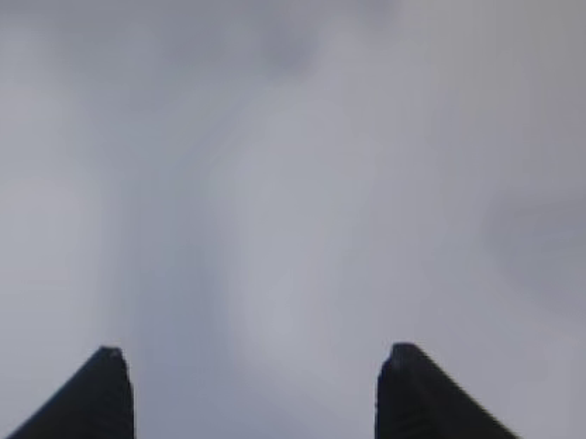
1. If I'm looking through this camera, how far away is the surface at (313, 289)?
Seen from the camera, the surface at (313, 289) lies at a depth of 11.6 inches.
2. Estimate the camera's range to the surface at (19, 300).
The camera is separated from the surface at (19, 300) by 11.1 inches.
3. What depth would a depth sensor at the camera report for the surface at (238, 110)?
Looking through the camera, the surface at (238, 110) is about 11.1 inches away.
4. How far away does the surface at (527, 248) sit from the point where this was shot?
The surface at (527, 248) appears at a camera distance of 11.9 inches.
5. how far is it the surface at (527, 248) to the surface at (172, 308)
Measured point to point, the surface at (527, 248) and the surface at (172, 308) are 6.1 inches apart.
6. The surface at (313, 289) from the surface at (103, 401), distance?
The distance separating the surface at (313, 289) and the surface at (103, 401) is roughly 7.9 inches.
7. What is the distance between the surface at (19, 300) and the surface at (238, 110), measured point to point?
The estimated distance from the surface at (238, 110) to the surface at (19, 300) is 4.7 inches.
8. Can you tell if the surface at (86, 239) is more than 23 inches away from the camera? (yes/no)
no
